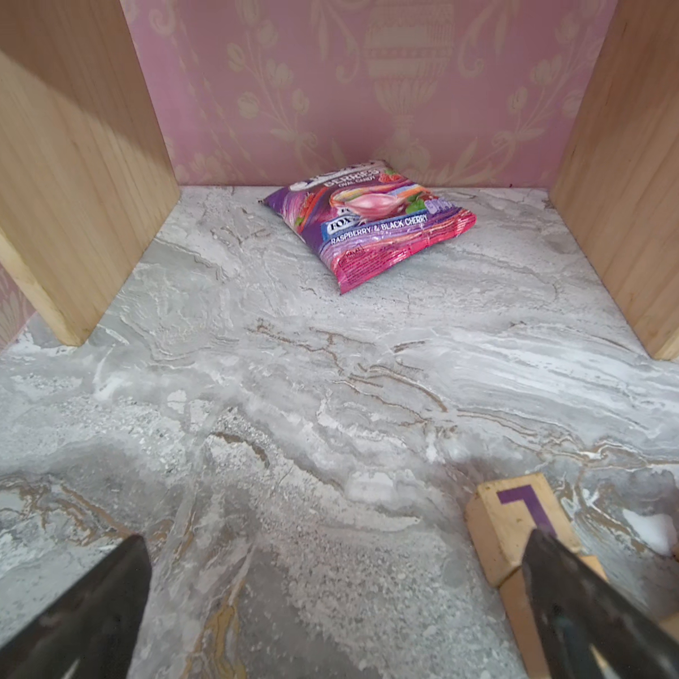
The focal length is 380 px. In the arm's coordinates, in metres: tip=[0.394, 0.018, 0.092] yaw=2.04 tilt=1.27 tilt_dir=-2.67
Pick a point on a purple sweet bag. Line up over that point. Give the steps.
Purple sweet bag: pixel (372, 220)
Spot straight below the gripper: (340, 626)
Gap right in the picture: about 0.026 m
Gap up in the picture: about 0.229 m
Picture right, in the arm's axes = (cos(yaw), sin(yaw)) = (cos(2.04), sin(2.04)) = (-0.452, 0.892)
Picture up, in the arm's axes = (-sin(yaw), cos(yaw)) = (-0.892, -0.452)
Move = gap right * picture right + gap up * picture up = 0.026 * (-0.452, 0.892) + 0.229 * (-0.892, -0.452) = (-0.216, -0.080) m
Goal = tip + move = (0.394, 0.018) + (-0.216, -0.080) = (0.178, -0.062) m
Length of the move = sqrt((-0.216)^2 + (-0.080)^2) = 0.230 m
Lined up to begin with (within 0.02 m)? 0.230 >= 0.02, so no
